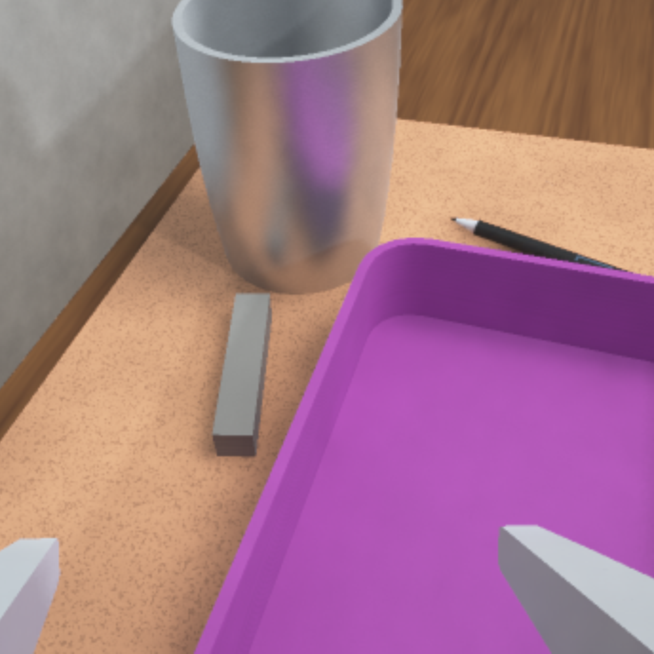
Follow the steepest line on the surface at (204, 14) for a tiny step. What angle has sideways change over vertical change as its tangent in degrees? 0
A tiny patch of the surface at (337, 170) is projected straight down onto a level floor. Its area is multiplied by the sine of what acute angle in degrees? 2
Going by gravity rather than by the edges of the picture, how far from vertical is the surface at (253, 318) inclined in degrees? 90
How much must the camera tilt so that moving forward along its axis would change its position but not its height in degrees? 47
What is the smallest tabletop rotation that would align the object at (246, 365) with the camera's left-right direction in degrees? 88
